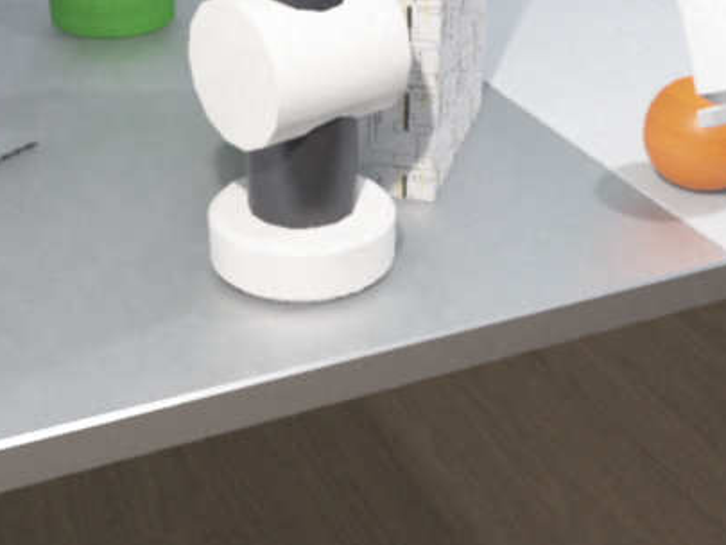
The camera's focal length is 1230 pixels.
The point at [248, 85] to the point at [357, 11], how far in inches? 2.7 inches
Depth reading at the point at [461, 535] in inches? 67.8 inches
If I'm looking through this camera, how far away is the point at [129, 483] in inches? 71.5 inches
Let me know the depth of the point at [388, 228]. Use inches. 26.6 inches
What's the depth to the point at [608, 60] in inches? 38.8 inches
